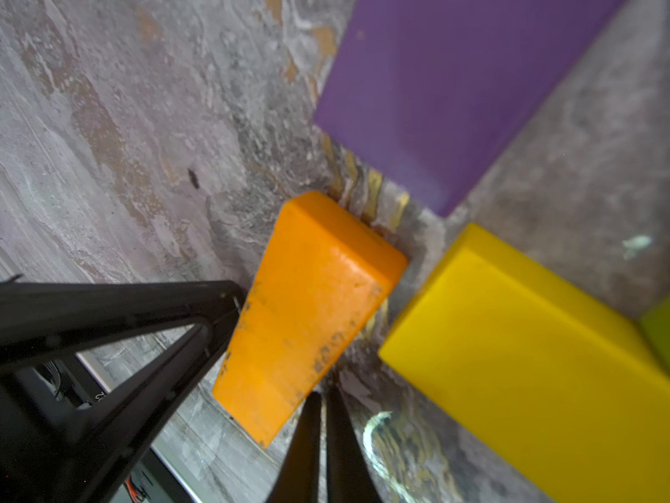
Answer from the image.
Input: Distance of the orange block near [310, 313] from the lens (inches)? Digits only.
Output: 2.6
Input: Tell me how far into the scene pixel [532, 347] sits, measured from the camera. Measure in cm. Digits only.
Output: 4.7
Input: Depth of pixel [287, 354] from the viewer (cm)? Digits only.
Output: 7.6
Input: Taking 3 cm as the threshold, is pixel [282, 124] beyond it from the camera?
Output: yes
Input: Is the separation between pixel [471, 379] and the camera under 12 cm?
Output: yes
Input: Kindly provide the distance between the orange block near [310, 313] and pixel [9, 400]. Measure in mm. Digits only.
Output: 77
